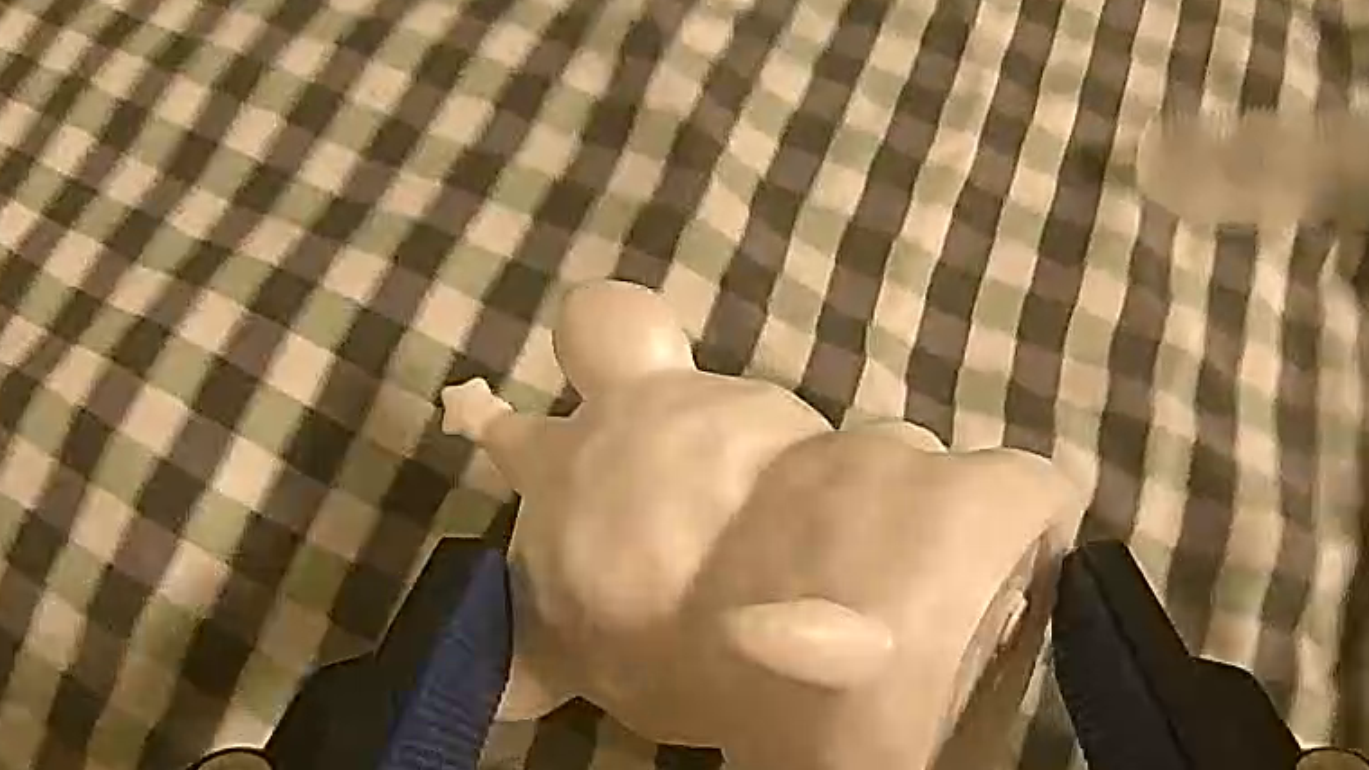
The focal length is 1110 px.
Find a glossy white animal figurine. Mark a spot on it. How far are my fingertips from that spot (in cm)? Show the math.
Where the fingertips would meet: pixel (777, 571), depth ≈ 13.1 cm
Glossy white animal figurine: pixel (776, 588), depth ≈ 10.1 cm
Ahead = object depth - fingertip depth = 10.1 - 13.1 = -3.0 cm
Right of the fingertips ≈ 0.0 cm
Down from the fingertips ≈ -0.6 cm
Straight-line distance = √(ahead² + right² + down²) = √((-3.0)² + 0.0² + (-0.6)²) = 3.1 cm
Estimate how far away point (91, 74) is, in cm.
20.0
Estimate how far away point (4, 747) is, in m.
0.135
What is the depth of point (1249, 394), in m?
0.206
